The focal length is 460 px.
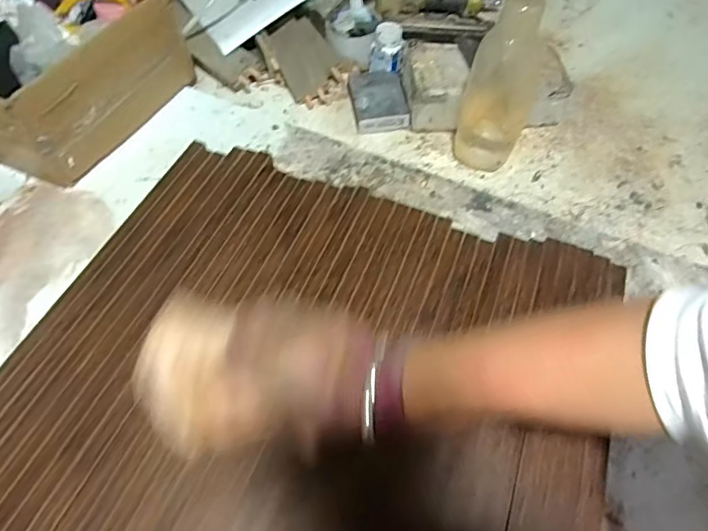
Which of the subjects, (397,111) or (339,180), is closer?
(339,180)

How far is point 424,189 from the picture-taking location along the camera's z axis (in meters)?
0.558

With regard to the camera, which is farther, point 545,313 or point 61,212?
point 61,212

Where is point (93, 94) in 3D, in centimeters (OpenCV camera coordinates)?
(-29.2, -19.2, 51.9)

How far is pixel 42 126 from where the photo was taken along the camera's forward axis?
1.564 feet

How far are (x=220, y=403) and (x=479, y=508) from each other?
20.1 centimetres

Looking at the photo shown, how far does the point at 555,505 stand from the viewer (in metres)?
0.328

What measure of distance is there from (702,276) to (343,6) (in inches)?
23.49

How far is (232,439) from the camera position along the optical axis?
338 millimetres

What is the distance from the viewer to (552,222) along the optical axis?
0.533m

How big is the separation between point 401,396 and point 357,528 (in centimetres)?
10.0

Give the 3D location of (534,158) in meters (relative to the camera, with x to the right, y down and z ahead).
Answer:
(0.240, -0.142, 0.613)

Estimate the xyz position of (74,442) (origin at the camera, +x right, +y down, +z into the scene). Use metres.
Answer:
(-0.211, 0.133, 0.349)

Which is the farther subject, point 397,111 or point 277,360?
point 397,111

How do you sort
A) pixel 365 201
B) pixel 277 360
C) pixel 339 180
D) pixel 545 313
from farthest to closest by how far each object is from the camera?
pixel 339 180
pixel 365 201
pixel 545 313
pixel 277 360

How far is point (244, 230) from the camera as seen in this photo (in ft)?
1.509

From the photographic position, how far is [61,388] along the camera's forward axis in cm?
37.0

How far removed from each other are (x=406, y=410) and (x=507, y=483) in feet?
0.348

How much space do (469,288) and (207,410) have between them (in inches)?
9.68

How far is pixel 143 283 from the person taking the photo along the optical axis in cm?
42.5

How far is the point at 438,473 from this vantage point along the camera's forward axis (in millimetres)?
336

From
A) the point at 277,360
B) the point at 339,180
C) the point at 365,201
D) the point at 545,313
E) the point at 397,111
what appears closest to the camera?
the point at 277,360

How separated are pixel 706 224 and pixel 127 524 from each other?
2.178ft
